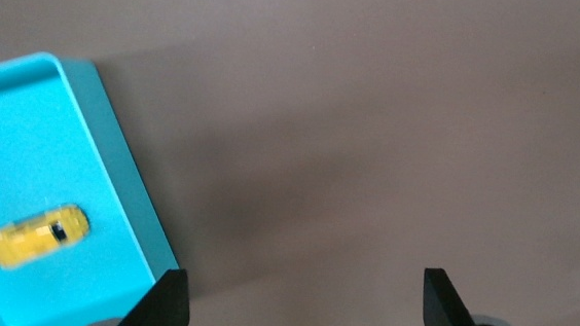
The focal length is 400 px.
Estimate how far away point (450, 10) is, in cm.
52.6
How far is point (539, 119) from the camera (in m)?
0.586
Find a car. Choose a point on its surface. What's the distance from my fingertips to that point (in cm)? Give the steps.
Where the fingertips would meet: pixel (307, 275), depth: about 16.4 cm
Car: pixel (39, 236), depth: about 46.5 cm
Forward = object depth - fingertip depth = 46.5 - 16.4 = 30.1 cm
Right of the fingertips: about -33.4 cm
Down from the fingertips: about 6.9 cm
Distance = sqrt(forward^2 + right^2 + down^2) = sqrt(30.1^2 + (-33.4)^2 + 6.9^2) = 45.5 cm
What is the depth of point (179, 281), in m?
0.142
